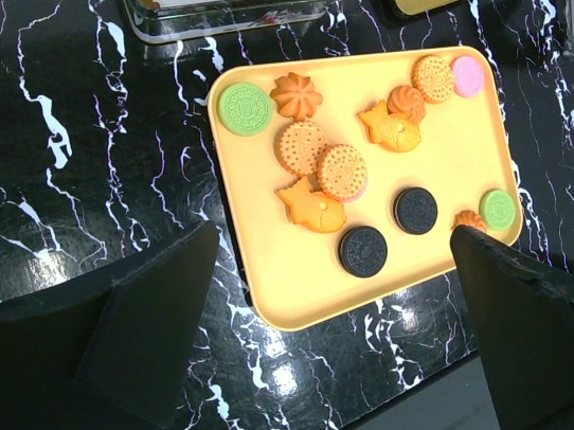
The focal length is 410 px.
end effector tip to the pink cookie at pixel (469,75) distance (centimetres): 35
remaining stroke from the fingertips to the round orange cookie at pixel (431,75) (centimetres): 27
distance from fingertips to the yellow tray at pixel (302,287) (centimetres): 22
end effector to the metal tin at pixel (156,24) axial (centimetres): 20
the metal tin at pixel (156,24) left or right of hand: left
